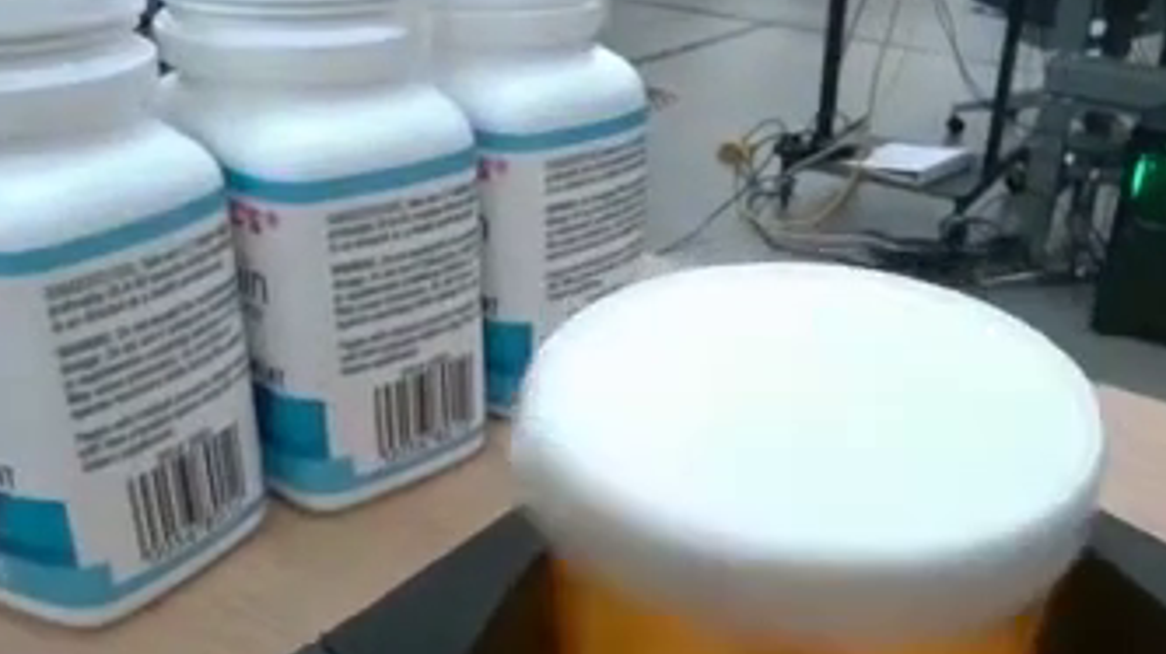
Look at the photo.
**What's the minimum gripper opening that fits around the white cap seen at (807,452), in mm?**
46mm.

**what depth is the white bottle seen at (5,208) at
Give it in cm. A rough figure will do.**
14cm.

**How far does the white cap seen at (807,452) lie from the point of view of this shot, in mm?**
89mm.

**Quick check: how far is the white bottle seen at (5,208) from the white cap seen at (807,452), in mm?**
107mm.

